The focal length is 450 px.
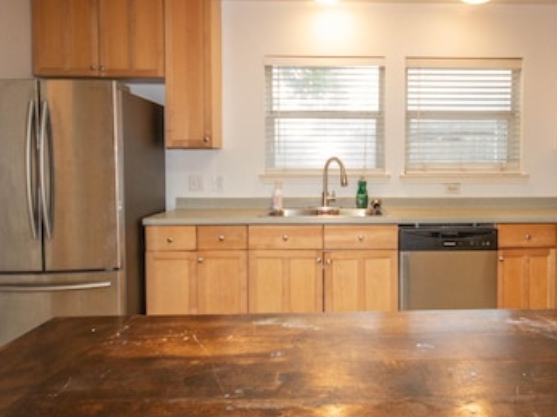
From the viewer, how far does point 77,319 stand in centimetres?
125

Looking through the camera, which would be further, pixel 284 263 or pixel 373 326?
pixel 284 263

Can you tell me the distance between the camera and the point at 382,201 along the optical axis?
3334 millimetres

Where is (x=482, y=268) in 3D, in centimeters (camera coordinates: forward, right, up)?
(270, 130, -38)

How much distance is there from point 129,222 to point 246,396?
216 centimetres

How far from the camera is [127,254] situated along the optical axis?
2771 mm

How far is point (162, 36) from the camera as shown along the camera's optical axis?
9.98 ft

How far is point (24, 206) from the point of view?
2.63 meters

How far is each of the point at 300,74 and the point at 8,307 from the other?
7.61ft

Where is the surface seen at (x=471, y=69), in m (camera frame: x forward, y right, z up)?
(3.19, 1.48, 1.07)

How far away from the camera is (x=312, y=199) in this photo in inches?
132

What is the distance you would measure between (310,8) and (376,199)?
151cm

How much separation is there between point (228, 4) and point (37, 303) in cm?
232

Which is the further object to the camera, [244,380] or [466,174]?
[466,174]

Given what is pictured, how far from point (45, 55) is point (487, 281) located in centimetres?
322

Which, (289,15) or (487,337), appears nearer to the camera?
(487,337)

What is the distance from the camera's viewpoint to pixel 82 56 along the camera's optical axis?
3.12 meters

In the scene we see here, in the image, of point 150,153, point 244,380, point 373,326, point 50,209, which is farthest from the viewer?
point 150,153

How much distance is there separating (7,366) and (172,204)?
8.34 ft

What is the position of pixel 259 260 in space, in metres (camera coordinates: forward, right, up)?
(2.88, -0.10, -0.32)

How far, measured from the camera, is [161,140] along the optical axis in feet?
10.9

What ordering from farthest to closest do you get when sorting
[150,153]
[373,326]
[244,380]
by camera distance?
1. [150,153]
2. [373,326]
3. [244,380]

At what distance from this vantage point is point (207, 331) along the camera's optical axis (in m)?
1.12
